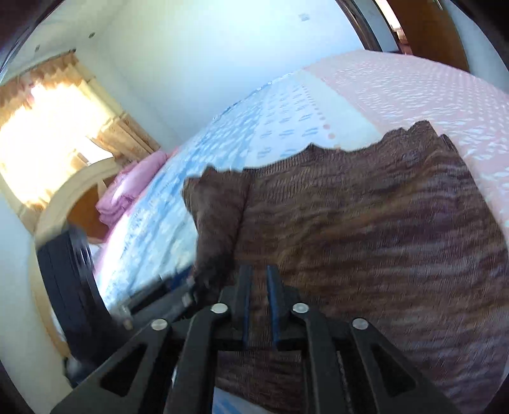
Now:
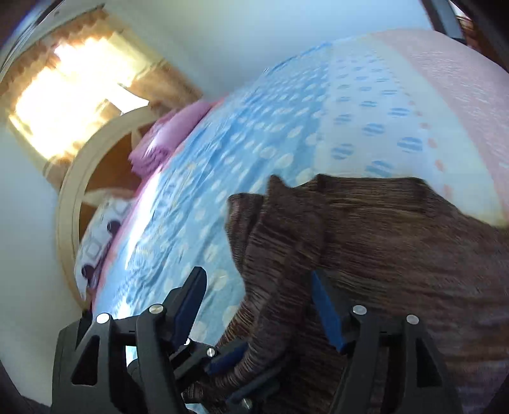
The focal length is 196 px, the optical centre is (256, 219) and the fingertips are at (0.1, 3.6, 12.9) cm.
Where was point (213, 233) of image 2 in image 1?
[177, 233]
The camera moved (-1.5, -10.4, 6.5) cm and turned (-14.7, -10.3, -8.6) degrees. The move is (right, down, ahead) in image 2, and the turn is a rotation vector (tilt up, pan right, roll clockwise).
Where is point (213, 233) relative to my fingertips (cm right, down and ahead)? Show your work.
Match in image 1: (177, 233)
Lens distortion: small
With the camera's turn undone = (177, 233) rotated by (14.7, 10.3, 8.6) degrees = (217, 174)
Parallax in y = 174 - 233 = -59 px
Pixels from centre = 174 - 219 = -45 px
Depth = (focal length · move down - pixels from centre · move ahead) / parallax = (196 · (-10.4) - (-45) · 6.5) / (-59) = (-2038.4 - (-292.5)) / (-59) = -1745.9 / (-59) = 29.6 cm
Right of the camera = (x - centre x) · depth / focal length = (213 - 256) · 29.6 / 196 = -6.5 cm
Down from the camera = (y - centre y) · depth / focal length = (233 - 219) · 29.6 / 196 = 2.1 cm
From the fingertips = (right, down, depth) - fingertips = (-6.5, 2.1, 29.6) - (0.1, 3.6, 12.9) = (-6.6, -1.5, 16.7) cm
Between the fingers? no
